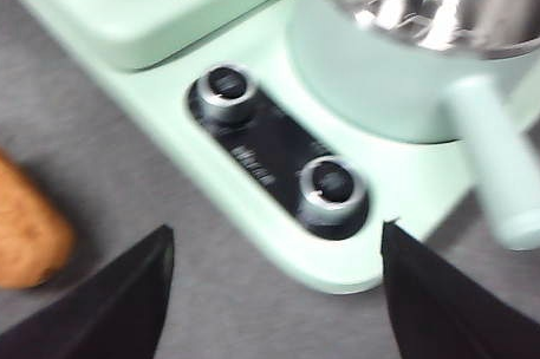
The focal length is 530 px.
- Which half, bottom or top, does the small mint-green steamer pot @ (x=427, y=10) occupy after the frame is given a three-quarter turn anticlockwise?
- Bottom.
- A crop window starts centred on the image; to move it farther from the small mint-green steamer pot @ (x=427, y=10), should it slide right or left?
- Left.
